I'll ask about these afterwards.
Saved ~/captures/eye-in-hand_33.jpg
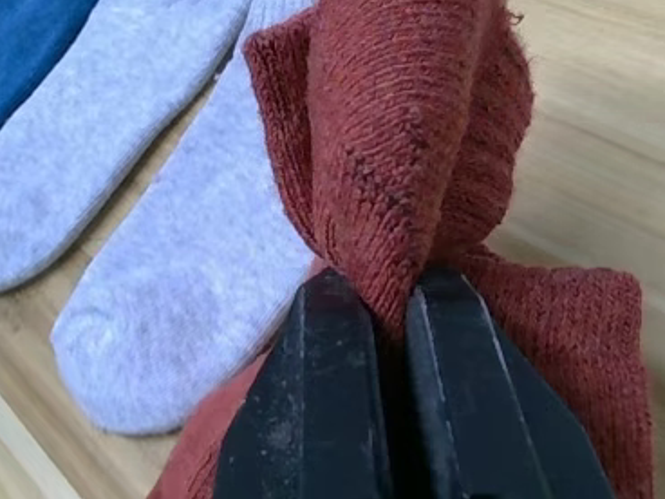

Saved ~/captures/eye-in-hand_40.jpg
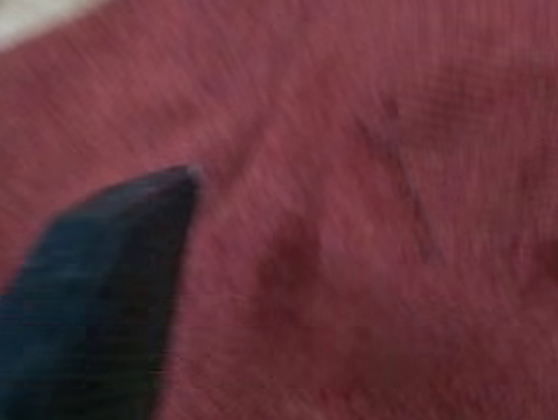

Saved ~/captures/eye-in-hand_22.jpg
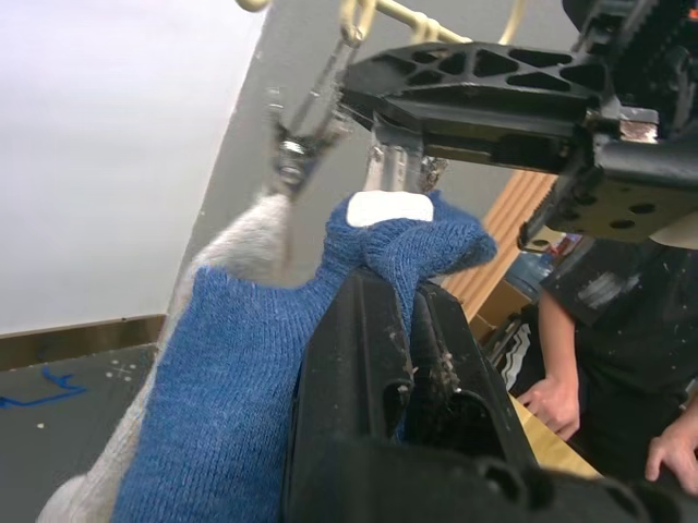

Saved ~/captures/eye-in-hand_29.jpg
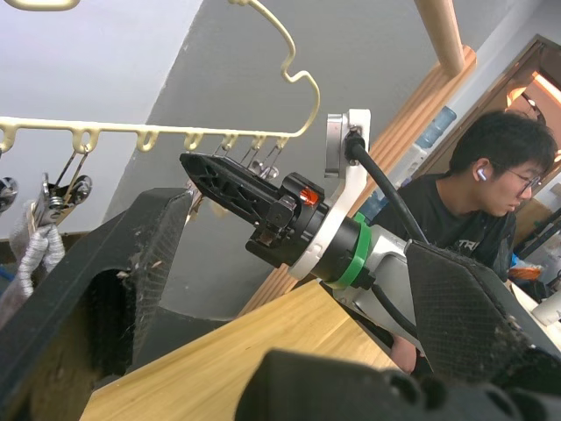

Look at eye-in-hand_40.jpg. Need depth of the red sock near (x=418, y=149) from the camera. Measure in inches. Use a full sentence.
Measured from the camera, the red sock near (x=418, y=149) is 5.1 in away.
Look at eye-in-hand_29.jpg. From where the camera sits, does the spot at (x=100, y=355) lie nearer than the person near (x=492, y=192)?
Yes.
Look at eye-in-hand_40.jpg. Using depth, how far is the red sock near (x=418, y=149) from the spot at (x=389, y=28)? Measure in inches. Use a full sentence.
The direct distance between the red sock near (x=418, y=149) and the spot at (x=389, y=28) works out to 0.9 in.
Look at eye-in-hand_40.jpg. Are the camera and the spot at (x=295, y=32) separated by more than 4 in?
Yes.
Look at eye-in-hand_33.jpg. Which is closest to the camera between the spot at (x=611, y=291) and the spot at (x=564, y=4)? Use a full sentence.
Of the spot at (x=611, y=291) and the spot at (x=564, y=4), the camera is closer to the spot at (x=611, y=291).
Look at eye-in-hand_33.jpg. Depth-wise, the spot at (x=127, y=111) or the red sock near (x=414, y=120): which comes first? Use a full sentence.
Weighing the spot at (x=127, y=111) against the red sock near (x=414, y=120) for camera distance, the nearer is the red sock near (x=414, y=120).
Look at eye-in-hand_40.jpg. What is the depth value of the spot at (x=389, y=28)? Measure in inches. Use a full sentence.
Looking through the camera, the spot at (x=389, y=28) is about 5.4 in away.
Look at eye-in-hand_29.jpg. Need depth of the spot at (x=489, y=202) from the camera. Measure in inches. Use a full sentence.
Looking through the camera, the spot at (x=489, y=202) is about 32.1 in away.
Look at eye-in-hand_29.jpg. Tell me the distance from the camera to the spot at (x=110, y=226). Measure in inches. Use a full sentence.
The distance between the lens and the spot at (x=110, y=226) is 2.7 in.
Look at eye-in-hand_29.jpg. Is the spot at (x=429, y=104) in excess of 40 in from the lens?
No.
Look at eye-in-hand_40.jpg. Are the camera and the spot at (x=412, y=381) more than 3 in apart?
Yes.
